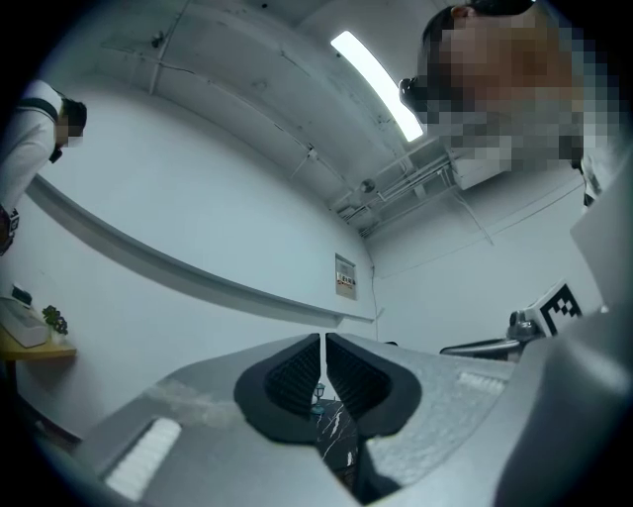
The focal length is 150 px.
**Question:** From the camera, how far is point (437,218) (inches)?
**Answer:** about 73.6 in

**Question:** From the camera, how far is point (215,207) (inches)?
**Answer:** about 39.1 in

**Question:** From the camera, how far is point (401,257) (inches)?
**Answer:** about 82.9 in

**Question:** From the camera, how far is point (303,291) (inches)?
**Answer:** about 51.6 in

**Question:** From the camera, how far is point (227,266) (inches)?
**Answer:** about 36.6 in

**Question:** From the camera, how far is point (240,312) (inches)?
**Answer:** about 39.8 in

